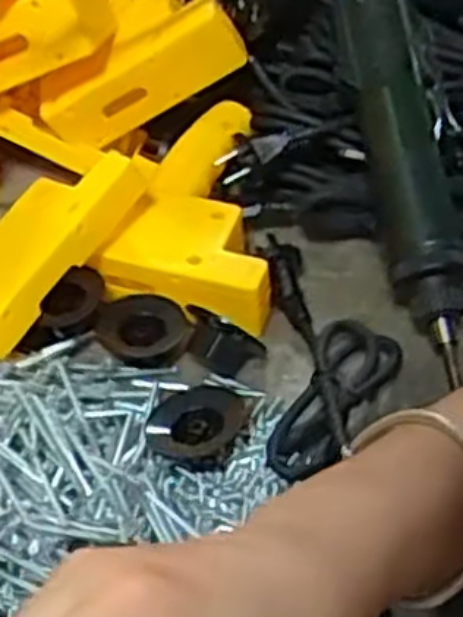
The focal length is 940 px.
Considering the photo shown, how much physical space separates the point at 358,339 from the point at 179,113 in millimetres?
207

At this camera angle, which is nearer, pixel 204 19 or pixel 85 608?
pixel 85 608

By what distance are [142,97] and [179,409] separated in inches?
8.67

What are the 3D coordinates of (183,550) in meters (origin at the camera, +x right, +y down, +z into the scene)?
(-0.012, 0.063, 0.242)

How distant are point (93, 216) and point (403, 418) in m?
0.22

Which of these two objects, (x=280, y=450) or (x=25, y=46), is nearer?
(x=280, y=450)

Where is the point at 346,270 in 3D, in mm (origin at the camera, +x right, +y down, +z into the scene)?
(71, -23, 580)

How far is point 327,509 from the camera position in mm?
282

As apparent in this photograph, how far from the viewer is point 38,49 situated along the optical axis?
54.8 cm

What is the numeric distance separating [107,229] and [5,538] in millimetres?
192

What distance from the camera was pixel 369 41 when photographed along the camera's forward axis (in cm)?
55.1

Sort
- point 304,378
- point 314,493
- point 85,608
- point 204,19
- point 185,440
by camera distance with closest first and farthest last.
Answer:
1. point 85,608
2. point 314,493
3. point 185,440
4. point 304,378
5. point 204,19

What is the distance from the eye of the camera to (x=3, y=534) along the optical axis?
14.99 inches

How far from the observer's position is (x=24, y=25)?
541 millimetres

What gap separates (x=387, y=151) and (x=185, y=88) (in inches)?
5.33

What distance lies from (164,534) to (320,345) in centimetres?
14.7

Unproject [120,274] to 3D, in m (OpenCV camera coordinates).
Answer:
(-0.063, -0.019, 0.531)

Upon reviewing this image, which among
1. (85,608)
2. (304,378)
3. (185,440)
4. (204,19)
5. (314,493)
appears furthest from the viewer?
(204,19)

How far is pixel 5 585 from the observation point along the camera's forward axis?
0.38 meters

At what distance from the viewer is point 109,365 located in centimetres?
50.2

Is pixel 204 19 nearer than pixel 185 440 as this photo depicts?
No

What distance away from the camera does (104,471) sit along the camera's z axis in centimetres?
42.8

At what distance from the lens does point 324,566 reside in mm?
256
